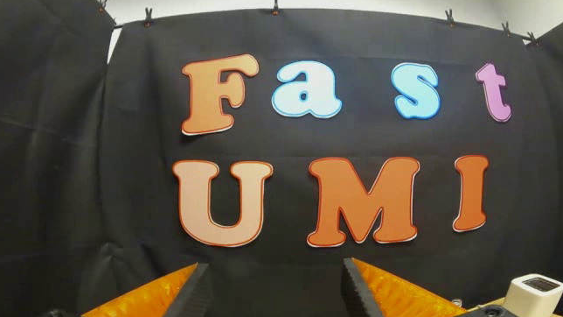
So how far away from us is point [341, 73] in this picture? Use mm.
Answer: The camera is 917 mm from point [341, 73].
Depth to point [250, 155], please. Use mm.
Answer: That's 866 mm.
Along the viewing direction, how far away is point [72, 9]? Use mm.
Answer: Depth: 597 mm.
